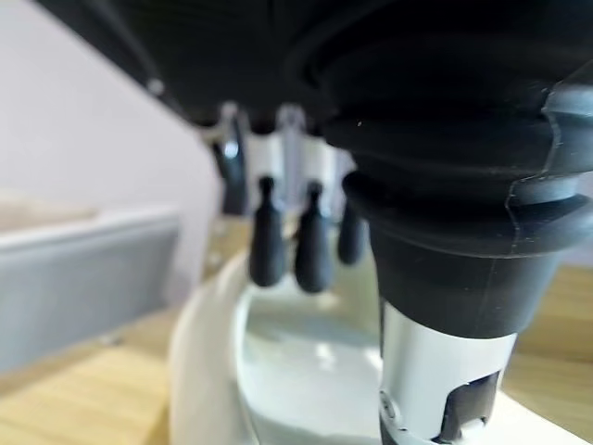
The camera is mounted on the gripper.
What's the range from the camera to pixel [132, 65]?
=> The camera is 14.4 centimetres from pixel [132, 65].
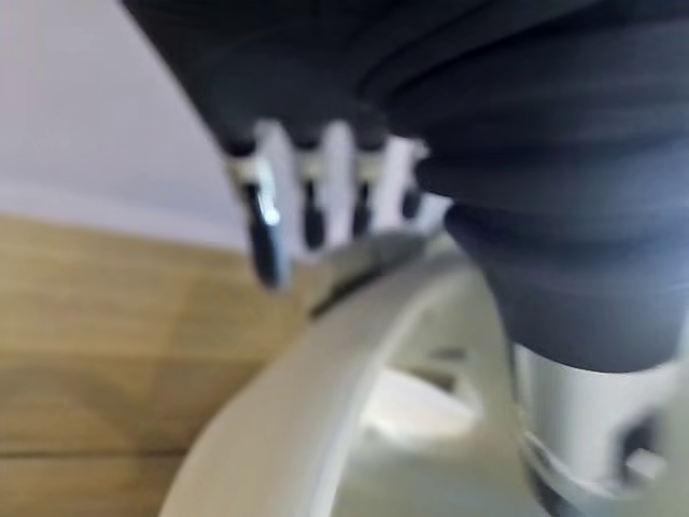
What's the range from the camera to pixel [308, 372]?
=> The camera is 12.9 centimetres from pixel [308, 372].
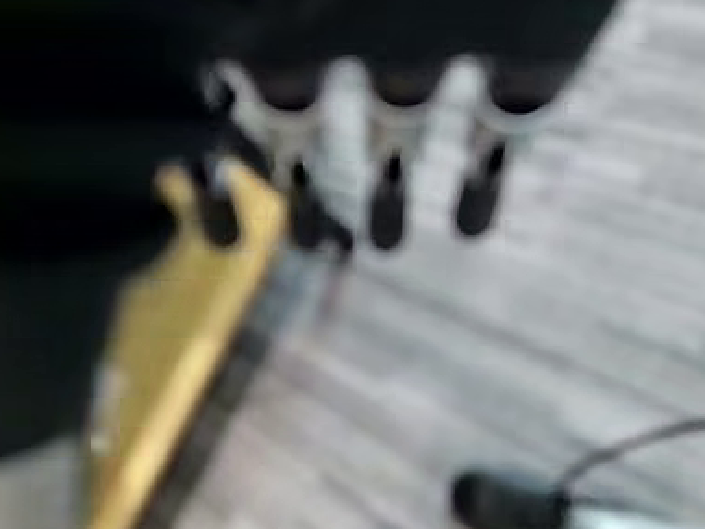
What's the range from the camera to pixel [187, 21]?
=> The camera is 6.8 centimetres from pixel [187, 21].
